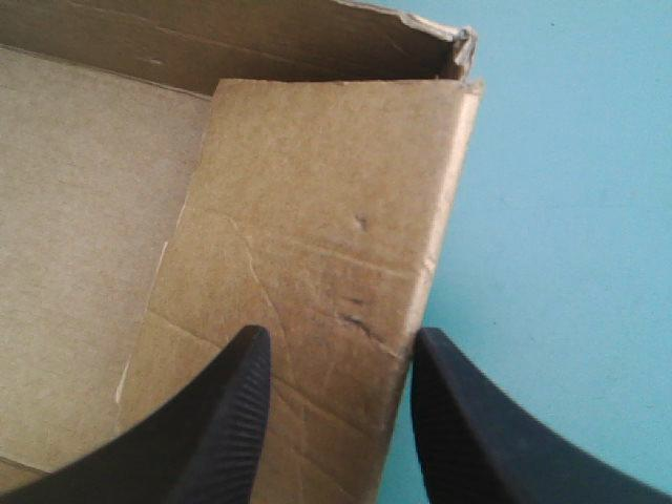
Pick the farther one: pixel (350, 463) or pixel (604, 251).

I'd go with pixel (604, 251).

Does pixel (125, 143) lie farther from the camera than pixel (315, 313)? (Y/N)

Y

How far does pixel (401, 432) lie from the point of view of this shot in centimetres?

It's about 22.0cm away.

